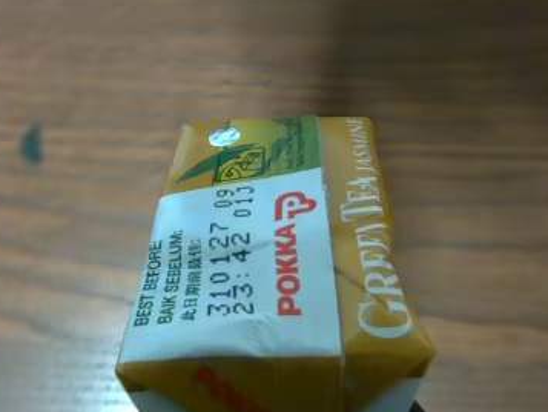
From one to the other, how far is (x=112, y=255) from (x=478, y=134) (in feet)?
0.51

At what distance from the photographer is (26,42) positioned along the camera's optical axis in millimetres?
204

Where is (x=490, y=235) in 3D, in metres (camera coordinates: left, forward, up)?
(-0.085, 0.196, -0.012)

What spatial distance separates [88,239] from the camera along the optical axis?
0.676 feet

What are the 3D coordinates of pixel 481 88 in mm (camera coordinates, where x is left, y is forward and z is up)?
(-80, 194, 45)

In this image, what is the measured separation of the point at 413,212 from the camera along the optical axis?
0.648 feet

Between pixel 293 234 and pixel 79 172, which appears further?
pixel 79 172

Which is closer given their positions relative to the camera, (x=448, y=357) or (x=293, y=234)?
(x=293, y=234)

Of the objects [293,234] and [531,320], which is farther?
[531,320]

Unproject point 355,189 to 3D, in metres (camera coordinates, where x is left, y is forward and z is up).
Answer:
(-0.013, 0.083, 0.003)

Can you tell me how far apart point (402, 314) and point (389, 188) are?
14.0 cm

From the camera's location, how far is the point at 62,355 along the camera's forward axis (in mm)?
209

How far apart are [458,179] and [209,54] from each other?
110mm

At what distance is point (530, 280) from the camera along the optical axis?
7.72 inches

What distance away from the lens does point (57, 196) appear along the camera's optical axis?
0.676 ft

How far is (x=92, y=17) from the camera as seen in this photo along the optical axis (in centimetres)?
20.2

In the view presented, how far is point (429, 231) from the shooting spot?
19.8 centimetres

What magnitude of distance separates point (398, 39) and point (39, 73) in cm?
14.5

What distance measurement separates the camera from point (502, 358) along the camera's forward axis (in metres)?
0.20

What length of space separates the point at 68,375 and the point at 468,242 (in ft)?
0.57

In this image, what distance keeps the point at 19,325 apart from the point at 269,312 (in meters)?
0.19
